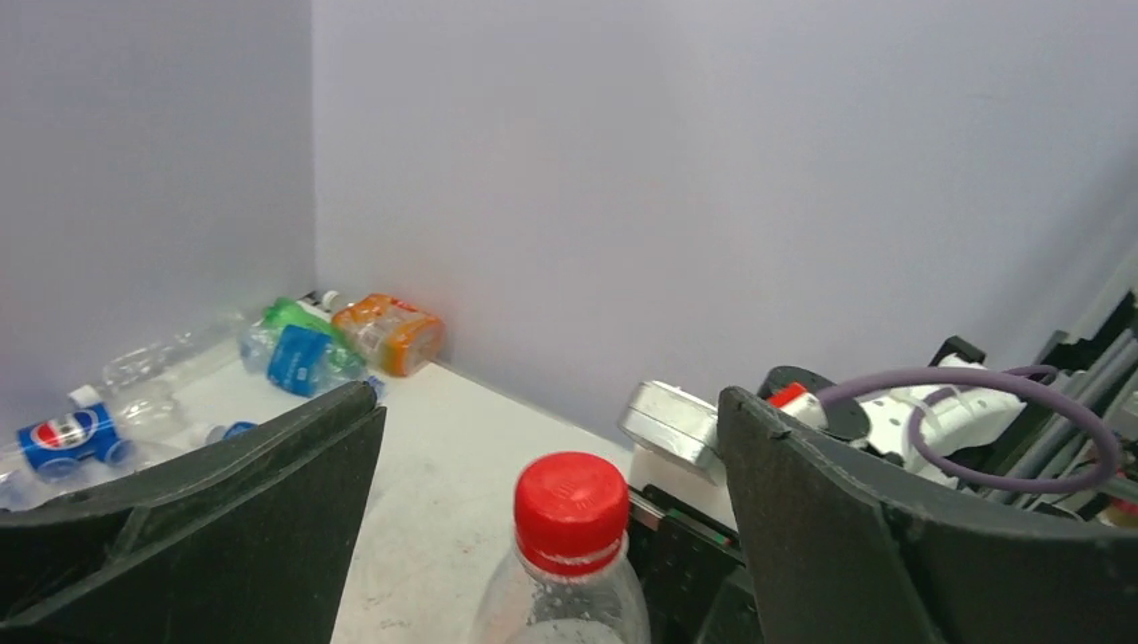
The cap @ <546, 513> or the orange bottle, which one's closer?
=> the cap
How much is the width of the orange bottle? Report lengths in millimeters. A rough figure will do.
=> roughly 159 mm
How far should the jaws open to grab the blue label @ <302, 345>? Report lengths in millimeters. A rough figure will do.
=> roughly 57 mm
